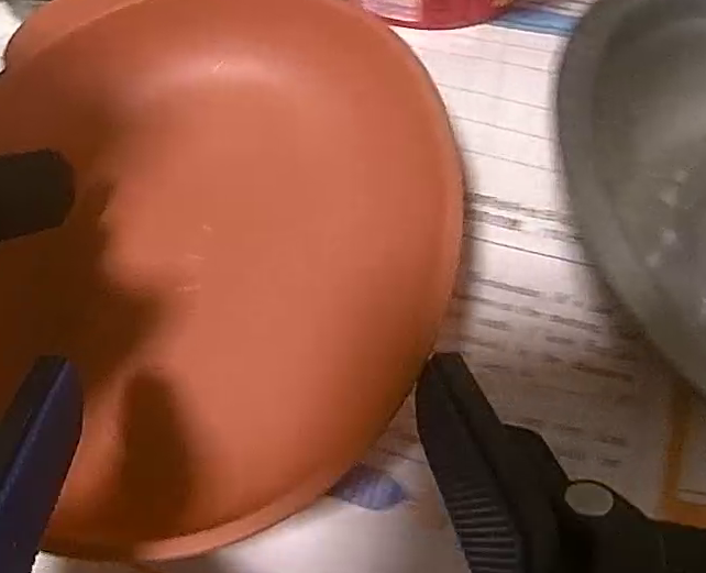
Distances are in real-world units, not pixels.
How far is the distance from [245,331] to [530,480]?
78 millimetres

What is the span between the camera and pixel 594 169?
125 mm

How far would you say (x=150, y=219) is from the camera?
6.29 inches

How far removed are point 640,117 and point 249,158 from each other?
0.104 m

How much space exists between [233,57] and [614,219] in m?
0.108

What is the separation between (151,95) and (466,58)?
97mm

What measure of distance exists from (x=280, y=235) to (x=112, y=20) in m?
0.077

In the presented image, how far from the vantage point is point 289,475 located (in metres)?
0.126

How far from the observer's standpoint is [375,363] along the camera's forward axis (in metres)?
0.130

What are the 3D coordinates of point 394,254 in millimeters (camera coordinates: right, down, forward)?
(9, -7, 141)

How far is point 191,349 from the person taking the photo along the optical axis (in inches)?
5.69

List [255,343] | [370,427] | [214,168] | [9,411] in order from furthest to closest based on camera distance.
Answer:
1. [214,168]
2. [255,343]
3. [370,427]
4. [9,411]

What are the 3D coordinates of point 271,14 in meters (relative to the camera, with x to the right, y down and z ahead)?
(-0.021, -0.071, 0.166)

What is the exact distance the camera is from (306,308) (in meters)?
0.145

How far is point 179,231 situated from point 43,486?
0.268 feet

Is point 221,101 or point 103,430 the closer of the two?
point 103,430

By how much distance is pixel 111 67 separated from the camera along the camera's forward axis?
16.7 cm

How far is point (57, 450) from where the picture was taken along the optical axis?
0.096 m

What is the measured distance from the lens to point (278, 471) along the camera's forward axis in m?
0.127

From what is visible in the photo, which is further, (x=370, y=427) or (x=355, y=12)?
(x=355, y=12)

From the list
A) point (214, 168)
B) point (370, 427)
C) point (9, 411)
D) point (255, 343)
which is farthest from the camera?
point (214, 168)

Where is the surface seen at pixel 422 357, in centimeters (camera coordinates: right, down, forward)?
(1.3, 1.3, 12.1)
